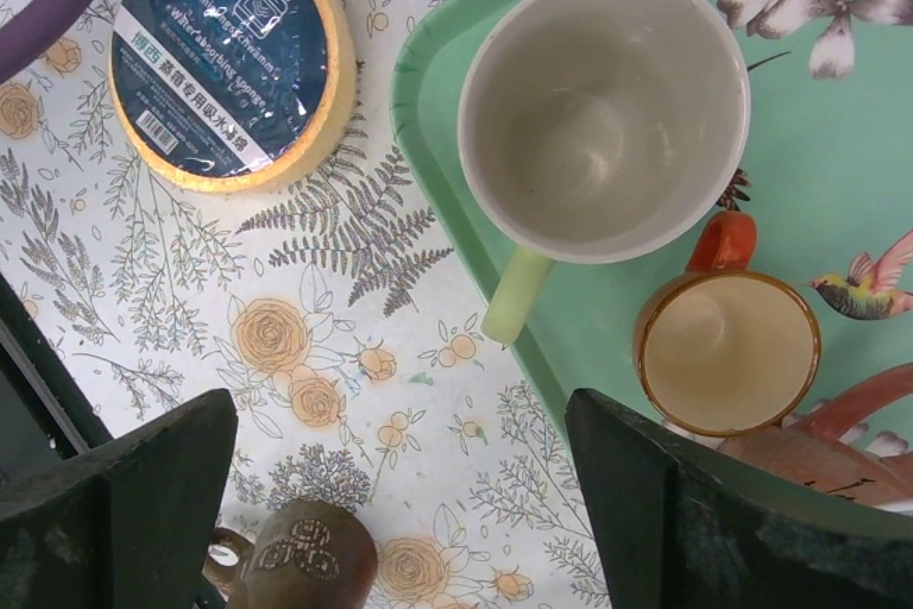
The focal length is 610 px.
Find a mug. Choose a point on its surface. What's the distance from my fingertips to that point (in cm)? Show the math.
Where the fingertips would meet: at (400, 401), depth ≈ 14.9 cm
Mug: at (605, 102), depth ≈ 26.1 cm
Forward = object depth - fingertip depth = 26.1 - 14.9 = 11.2 cm
Right of the fingertips ≈ 8.8 cm
Down from the fingertips ≈ -11.5 cm
Straight-line distance = √(forward² + right² + down²) = √(11.2² + 8.8² + (-11.5)²) = 18.3 cm
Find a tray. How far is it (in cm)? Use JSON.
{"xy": [864, 159], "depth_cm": 25.4}
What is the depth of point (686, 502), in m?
0.088
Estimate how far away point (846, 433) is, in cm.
27.8
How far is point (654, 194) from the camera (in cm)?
21.9
